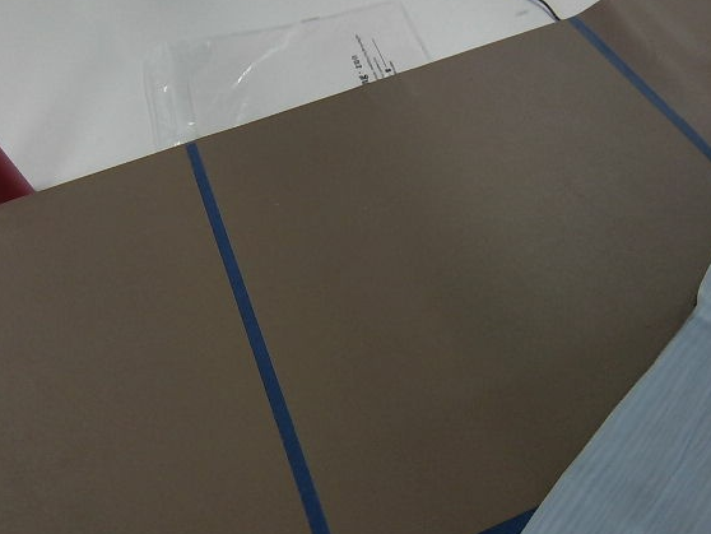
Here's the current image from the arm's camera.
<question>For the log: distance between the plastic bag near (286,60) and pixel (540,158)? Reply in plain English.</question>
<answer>A straight line from the plastic bag near (286,60) to pixel (540,158) would be 39.1 cm long.</answer>
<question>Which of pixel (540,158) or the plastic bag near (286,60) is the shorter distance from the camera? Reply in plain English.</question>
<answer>Pixel (540,158) and the plastic bag near (286,60) differ in depth, and the closer of them is pixel (540,158).</answer>
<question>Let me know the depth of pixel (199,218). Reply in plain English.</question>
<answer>The camera's distance to pixel (199,218) comes out to 49.1 cm.</answer>
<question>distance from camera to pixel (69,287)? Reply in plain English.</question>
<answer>The camera is separated from pixel (69,287) by 46.2 cm.</answer>
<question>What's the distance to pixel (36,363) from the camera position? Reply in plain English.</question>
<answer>From the lens, pixel (36,363) is about 42.7 cm away.</answer>
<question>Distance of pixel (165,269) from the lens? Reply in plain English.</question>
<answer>The camera is separated from pixel (165,269) by 46.6 cm.</answer>
